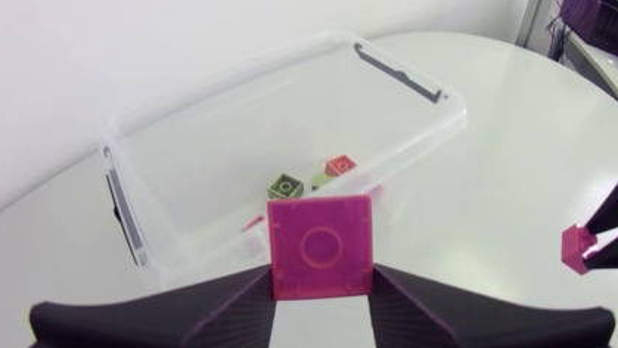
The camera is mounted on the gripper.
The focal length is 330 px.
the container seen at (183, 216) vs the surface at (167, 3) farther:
the surface at (167, 3)
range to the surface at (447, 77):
24 inches
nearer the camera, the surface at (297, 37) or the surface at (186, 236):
the surface at (186, 236)
